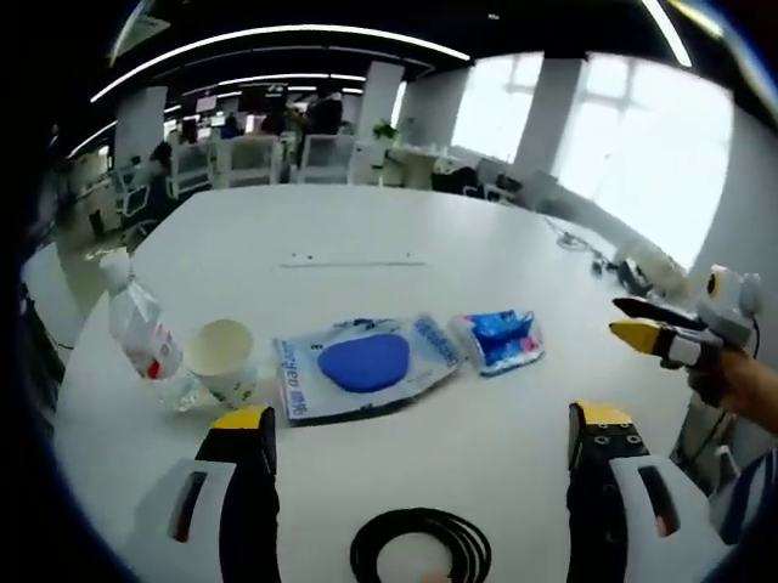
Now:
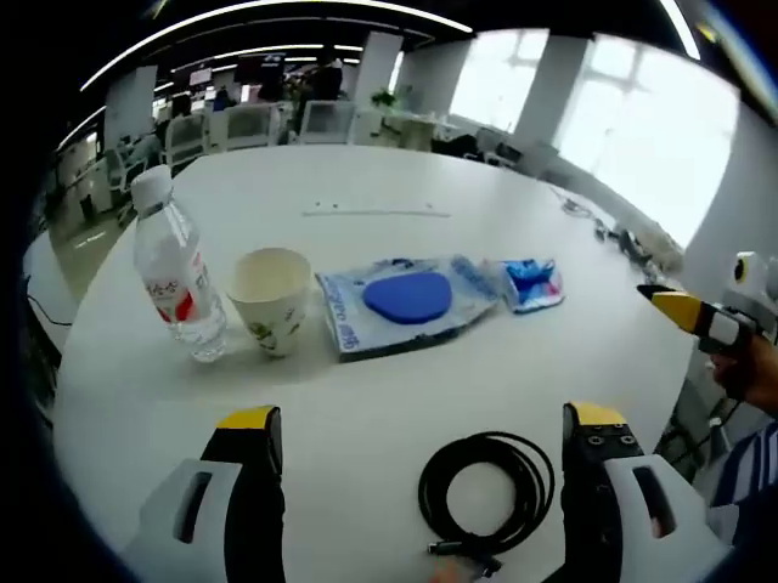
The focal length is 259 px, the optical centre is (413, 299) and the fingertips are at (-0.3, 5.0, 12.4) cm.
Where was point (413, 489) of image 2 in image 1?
[346, 551]
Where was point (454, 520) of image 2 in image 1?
[381, 582]
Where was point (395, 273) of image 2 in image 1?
[354, 337]
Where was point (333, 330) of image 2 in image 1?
[284, 397]
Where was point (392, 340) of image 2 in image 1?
[339, 409]
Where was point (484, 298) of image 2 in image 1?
[444, 363]
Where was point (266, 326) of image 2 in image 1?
[220, 392]
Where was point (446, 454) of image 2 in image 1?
[378, 524]
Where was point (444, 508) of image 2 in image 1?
[371, 571]
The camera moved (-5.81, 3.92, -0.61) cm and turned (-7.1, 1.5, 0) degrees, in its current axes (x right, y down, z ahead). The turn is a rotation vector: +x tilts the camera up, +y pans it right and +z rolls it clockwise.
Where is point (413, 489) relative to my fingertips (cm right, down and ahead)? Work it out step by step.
In image 1: (346, 551)
Lens distortion: too large to triangulate
Depth ~ 15.8 cm
Right of the camera ~ -0.1 cm
Down from the camera ~ 14.4 cm
Offset = (right, down, depth) - fingertips = (-0.1, 14.4, 15.8) - (-0.3, 5.0, 12.4) = (0.2, 9.4, 3.4) cm
Is that point where the fingertips would close? no
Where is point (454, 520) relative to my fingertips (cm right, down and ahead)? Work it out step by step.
In image 1: (381, 582)
Lens distortion: too large to triangulate
Depth ~ 13.6 cm
Right of the camera ~ 2.9 cm
Down from the camera ~ 16.2 cm
Offset = (right, down, depth) - fingertips = (2.9, 16.2, 13.6) - (-0.3, 5.0, 12.4) = (3.2, 11.2, 1.2) cm
Is that point where the fingertips would close? no
